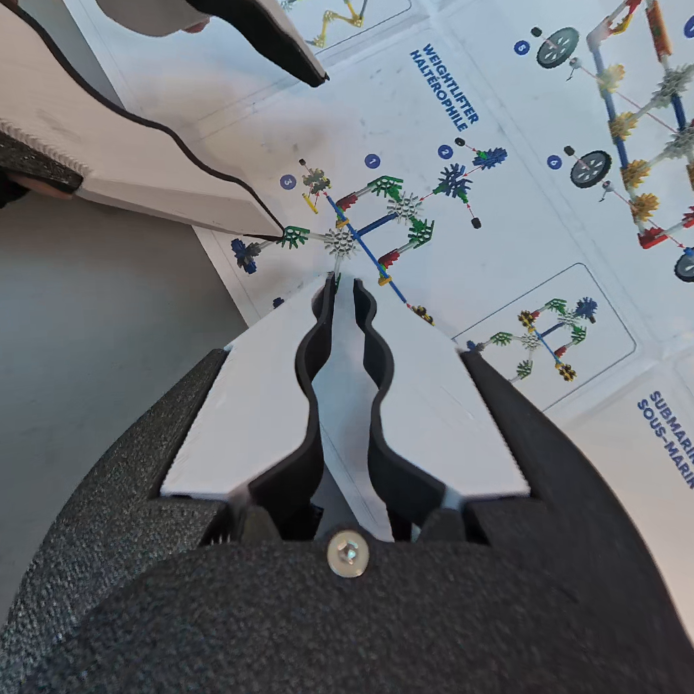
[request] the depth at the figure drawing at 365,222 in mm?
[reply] 157 millimeters
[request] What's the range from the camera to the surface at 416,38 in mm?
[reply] 159 millimeters
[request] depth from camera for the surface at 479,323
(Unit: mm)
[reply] 157 millimeters
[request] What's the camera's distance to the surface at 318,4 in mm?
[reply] 157 millimeters
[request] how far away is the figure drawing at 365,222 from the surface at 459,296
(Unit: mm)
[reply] 52 millimeters
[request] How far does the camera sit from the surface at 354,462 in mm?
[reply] 153 millimeters
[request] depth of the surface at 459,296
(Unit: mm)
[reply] 157 millimeters
